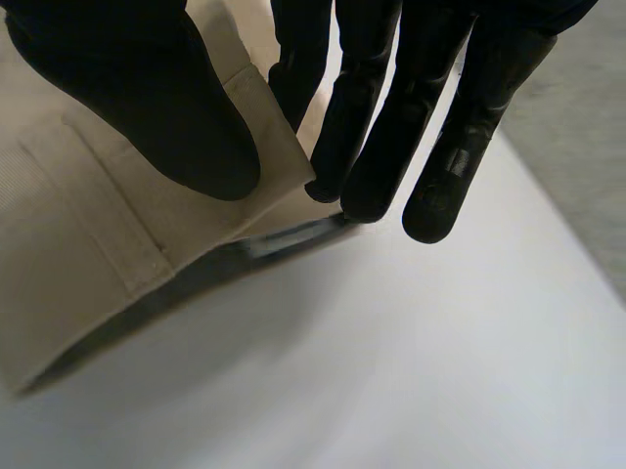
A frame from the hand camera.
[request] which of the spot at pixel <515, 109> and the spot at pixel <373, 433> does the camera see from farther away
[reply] the spot at pixel <515, 109>
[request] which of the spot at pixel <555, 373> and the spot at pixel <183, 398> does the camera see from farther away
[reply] the spot at pixel <555, 373>
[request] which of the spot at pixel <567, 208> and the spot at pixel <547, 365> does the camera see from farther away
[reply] the spot at pixel <567, 208>
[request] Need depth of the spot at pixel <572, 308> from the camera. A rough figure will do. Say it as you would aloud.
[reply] fifty-one centimetres
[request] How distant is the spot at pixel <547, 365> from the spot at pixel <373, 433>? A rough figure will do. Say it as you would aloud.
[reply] twenty-five centimetres
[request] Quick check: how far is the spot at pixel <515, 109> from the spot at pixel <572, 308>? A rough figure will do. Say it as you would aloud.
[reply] thirty centimetres
